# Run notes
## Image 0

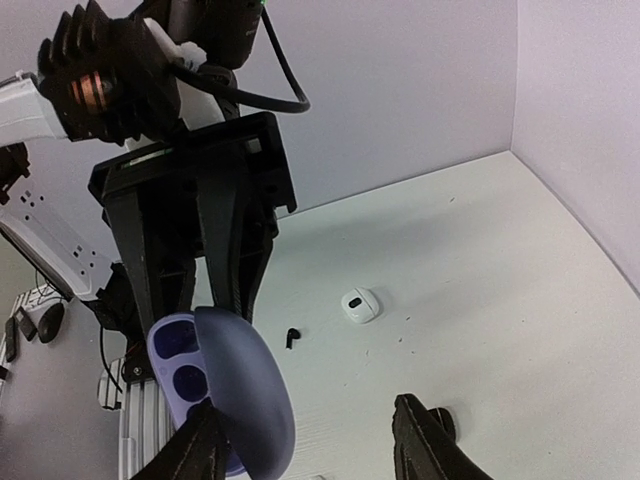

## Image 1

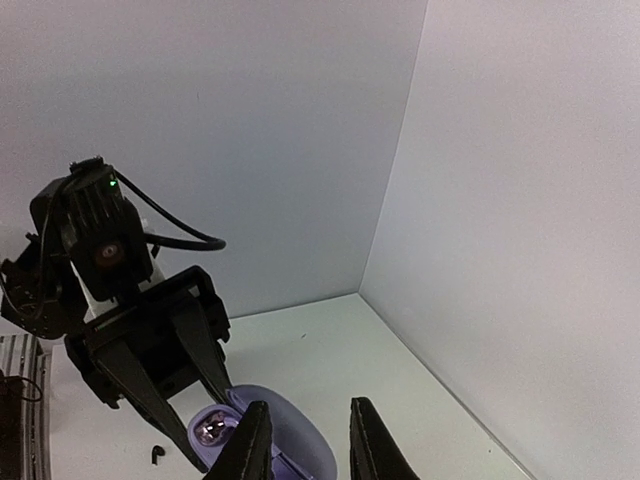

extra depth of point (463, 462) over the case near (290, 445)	34.4 centimeters
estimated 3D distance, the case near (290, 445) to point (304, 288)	65.3 centimeters
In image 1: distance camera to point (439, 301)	63.7 centimeters
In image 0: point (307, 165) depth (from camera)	61.0 centimeters
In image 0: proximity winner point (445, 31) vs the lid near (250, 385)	the lid near (250, 385)
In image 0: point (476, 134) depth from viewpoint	62.5 centimeters
